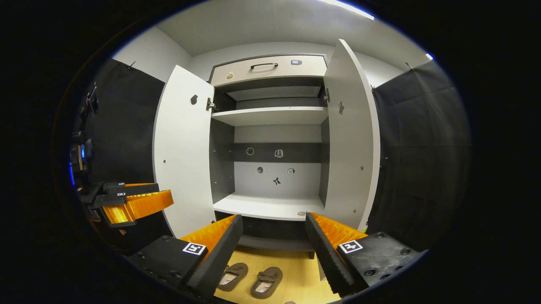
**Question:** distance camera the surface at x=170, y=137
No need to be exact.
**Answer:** 12 in

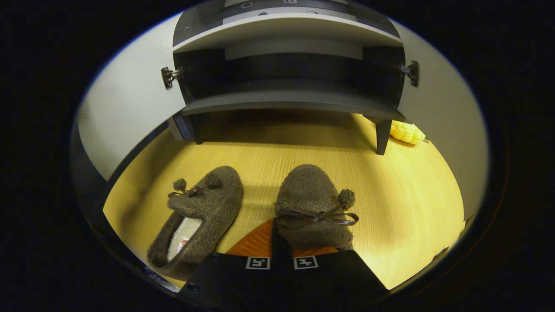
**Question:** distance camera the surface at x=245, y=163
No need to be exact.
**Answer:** 11 in

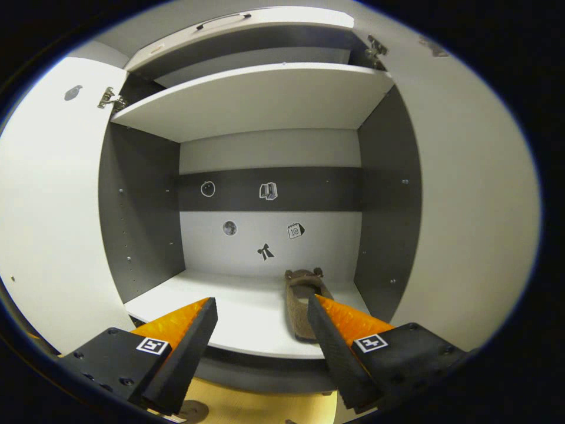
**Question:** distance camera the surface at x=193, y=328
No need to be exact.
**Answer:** 3 in

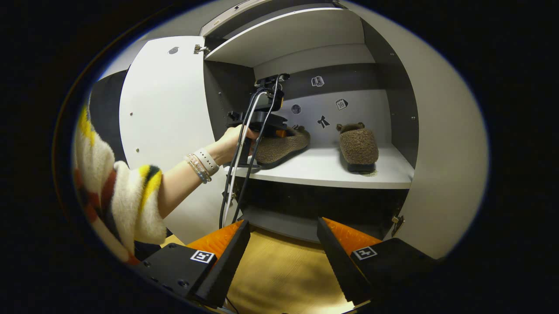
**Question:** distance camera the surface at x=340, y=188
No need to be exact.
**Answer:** 20 in

